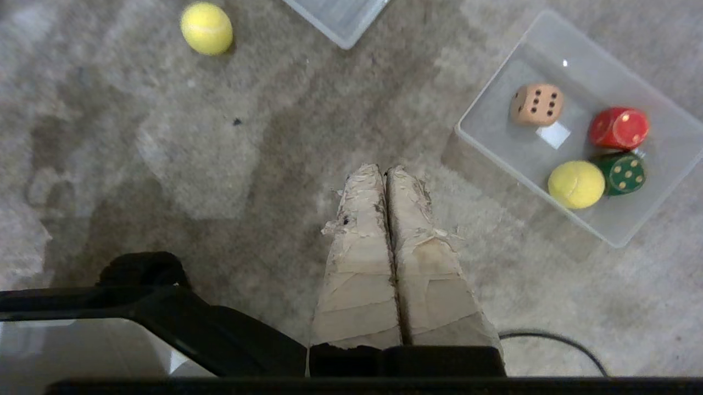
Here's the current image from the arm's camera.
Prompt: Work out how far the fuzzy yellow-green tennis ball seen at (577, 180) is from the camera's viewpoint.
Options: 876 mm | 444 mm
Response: 444 mm

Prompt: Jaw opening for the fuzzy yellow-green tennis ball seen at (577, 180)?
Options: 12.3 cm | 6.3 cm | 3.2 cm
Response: 6.3 cm

